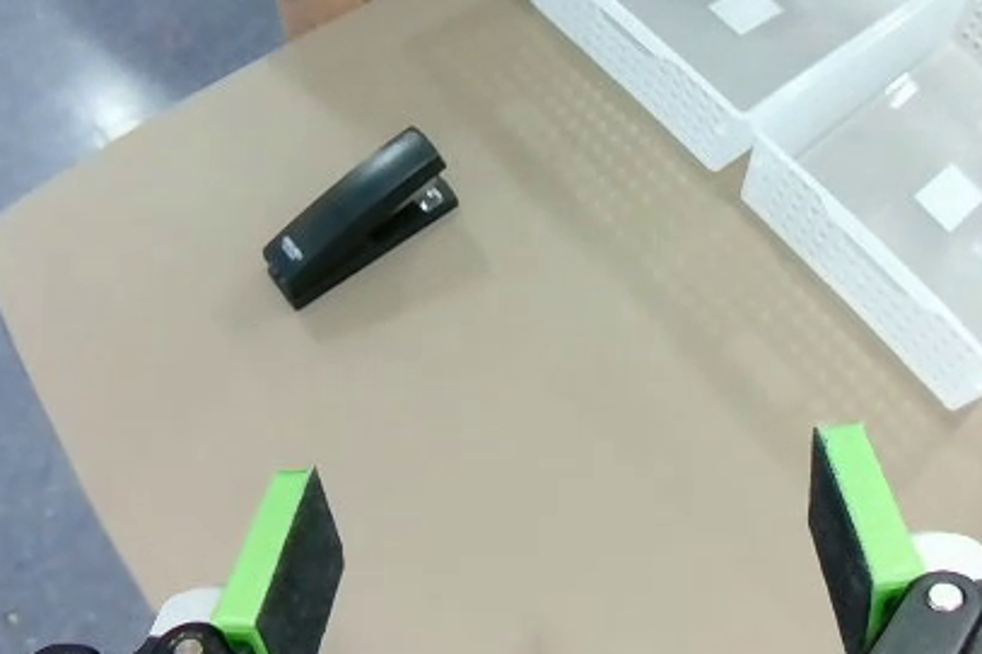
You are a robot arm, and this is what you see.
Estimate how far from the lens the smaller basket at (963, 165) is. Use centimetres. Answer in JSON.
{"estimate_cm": 57.3}

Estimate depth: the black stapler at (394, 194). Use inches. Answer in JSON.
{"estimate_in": 18.9}

